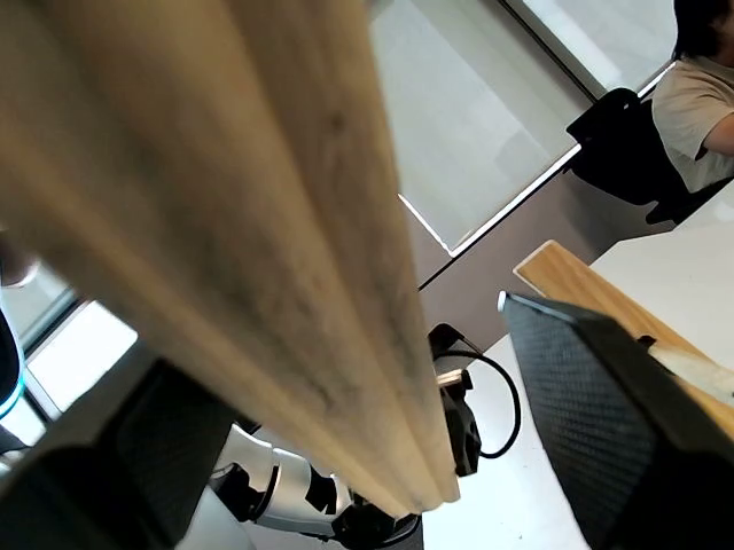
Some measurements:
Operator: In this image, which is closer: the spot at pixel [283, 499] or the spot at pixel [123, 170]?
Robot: the spot at pixel [123, 170]
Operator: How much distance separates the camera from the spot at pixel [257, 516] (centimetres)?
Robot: approx. 32.2cm
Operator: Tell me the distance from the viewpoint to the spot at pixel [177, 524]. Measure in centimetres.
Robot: approx. 6.5cm
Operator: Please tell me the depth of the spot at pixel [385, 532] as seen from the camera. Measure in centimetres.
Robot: approx. 33.6cm
